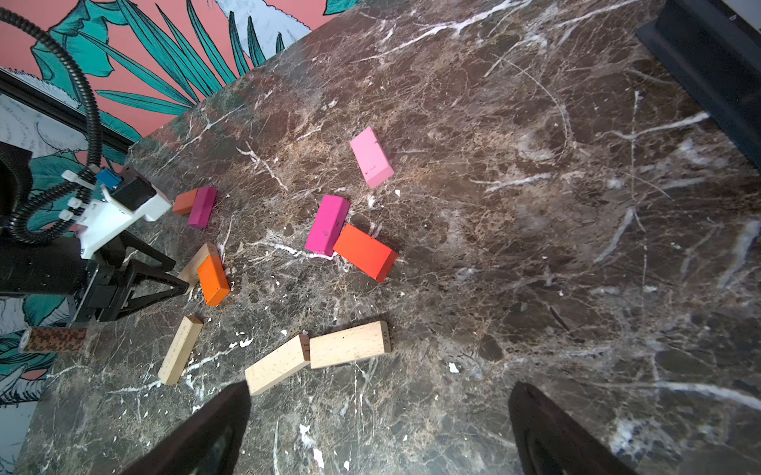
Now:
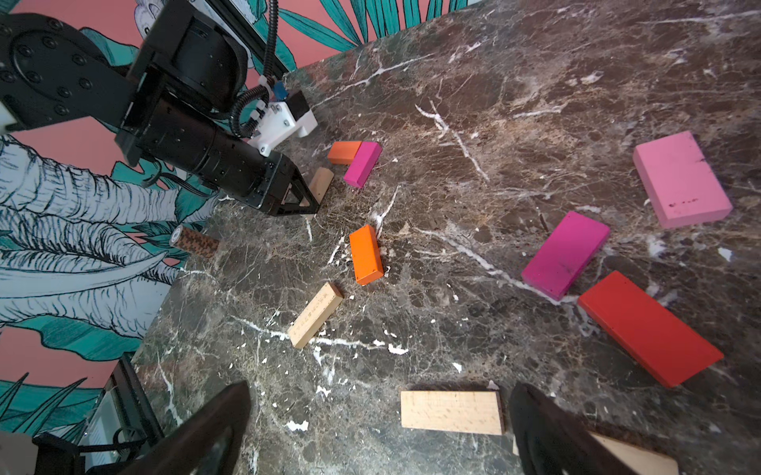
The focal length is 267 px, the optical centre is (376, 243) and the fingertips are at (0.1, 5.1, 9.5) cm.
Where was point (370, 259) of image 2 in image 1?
[214, 282]
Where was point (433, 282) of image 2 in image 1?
[263, 279]
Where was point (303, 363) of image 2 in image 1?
[179, 395]
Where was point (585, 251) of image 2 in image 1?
[332, 218]
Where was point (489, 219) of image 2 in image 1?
[290, 218]
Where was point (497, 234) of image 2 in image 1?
[296, 227]
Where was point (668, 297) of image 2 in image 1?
[378, 228]
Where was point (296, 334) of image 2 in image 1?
[165, 373]
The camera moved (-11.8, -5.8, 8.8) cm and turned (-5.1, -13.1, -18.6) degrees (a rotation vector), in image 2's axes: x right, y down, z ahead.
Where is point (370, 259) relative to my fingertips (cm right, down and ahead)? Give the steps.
Same point in image 1: (214, 282)
Lens distortion: small
With the camera's turn undone = (214, 282) rotated by (5.1, 13.1, 18.6) degrees = (288, 217)
Shift in x = 288 − 370 = -82 px
Pixels from centre = 288 − 376 = -88 px
Depth = (focal length × move right − pixels from centre × move ahead) ÷ shift = (267 × (-11.8) − (-88) × 8.8) ÷ (-82) = (-3150.6 − (-774.4)) ÷ (-82) = -2376.2 ÷ (-82) = 29.0 cm
Right of the camera = (x − centre x) × depth ÷ focal length = (370 − 376) × 29.0 ÷ 267 = -0.7 cm
Down from the camera = (y − centre y) × depth ÷ focal length = (259 − 243) × 29.0 ÷ 267 = 1.7 cm
From the fingertips = (right, down, depth) − fingertips = (-0.7, 1.7, 29.0) − (0.1, 5.1, 9.5) = (-0.8, -3.4, 19.5) cm
If I closed now, would that point be between the fingertips? no
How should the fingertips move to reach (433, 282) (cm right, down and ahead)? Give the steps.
Same point in image 1: (263, 279)
Lens distortion: small
With the camera's turn undone = (263, 279) rotated by (5.1, 13.1, 18.6) degrees = (328, 228)
Shift in x = 328 − 433 = -105 px
Pixels from centre = 328 − 376 = -48 px
Depth = (focal length × move right − pixels from centre × move ahead) ÷ shift = (267 × (-11.8) − (-48) × 8.8) ÷ (-105) = (-3150.6 − (-422.4)) ÷ (-105) = -2728.2 ÷ (-105) = 26.0 cm
Right of the camera ≈ 5.6 cm
Down from the camera ≈ 3.5 cm
From the fingertips = (right, down, depth) − fingertips = (5.6, 3.5, 26.0) − (0.1, 5.1, 9.5) = (5.5, -1.6, 16.5) cm
If I closed now, would that point be between the fingertips? no
